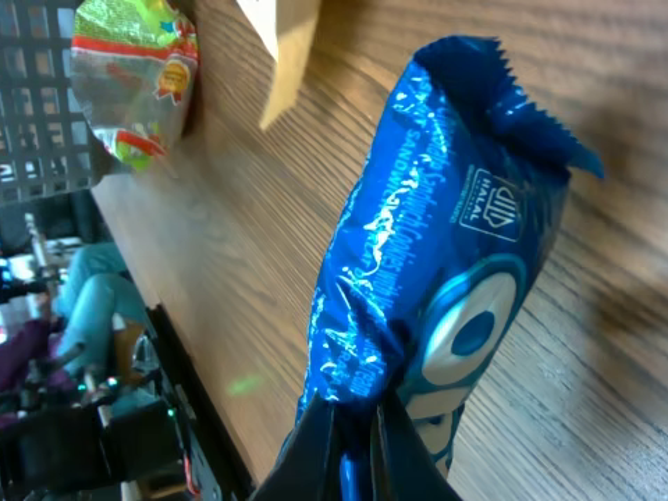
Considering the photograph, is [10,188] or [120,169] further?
[120,169]

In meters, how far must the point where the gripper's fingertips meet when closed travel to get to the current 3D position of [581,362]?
0.08

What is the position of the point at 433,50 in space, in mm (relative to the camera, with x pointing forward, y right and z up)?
(75, 17, 33)

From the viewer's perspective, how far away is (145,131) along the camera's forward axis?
30.5 cm

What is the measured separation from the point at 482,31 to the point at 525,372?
0.12 meters

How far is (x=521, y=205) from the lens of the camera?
8.3 centimetres

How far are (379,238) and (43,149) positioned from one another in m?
0.52

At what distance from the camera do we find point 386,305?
81mm

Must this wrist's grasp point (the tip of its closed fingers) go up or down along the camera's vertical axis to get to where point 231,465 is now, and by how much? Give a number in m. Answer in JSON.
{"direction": "down", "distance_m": 0.163}

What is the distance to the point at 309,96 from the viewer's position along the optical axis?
226 millimetres

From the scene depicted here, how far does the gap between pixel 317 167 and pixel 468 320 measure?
159 millimetres

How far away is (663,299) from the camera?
11.3 cm

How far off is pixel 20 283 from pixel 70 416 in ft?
8.26

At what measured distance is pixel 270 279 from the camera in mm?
300

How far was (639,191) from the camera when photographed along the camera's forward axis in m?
0.11

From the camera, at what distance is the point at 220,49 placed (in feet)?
0.97

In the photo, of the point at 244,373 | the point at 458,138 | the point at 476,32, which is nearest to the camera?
the point at 458,138

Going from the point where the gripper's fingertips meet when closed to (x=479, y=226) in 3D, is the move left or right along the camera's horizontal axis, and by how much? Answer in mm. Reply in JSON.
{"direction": "right", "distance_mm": 22}

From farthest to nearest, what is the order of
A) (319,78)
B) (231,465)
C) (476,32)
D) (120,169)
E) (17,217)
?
(17,217) > (120,169) > (231,465) > (319,78) > (476,32)

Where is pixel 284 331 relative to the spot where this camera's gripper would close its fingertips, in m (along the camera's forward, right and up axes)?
(0.202, -0.036, -0.019)

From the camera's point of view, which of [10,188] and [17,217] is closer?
[10,188]

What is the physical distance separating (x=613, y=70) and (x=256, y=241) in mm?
232

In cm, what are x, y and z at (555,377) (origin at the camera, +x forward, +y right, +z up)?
(14.3, 7.2, -4.1)

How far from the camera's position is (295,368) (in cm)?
29.3

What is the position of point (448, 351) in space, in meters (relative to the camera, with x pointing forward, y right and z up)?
(0.088, 0.023, -0.020)

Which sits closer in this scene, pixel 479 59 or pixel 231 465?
pixel 479 59

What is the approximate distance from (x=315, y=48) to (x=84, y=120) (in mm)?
378
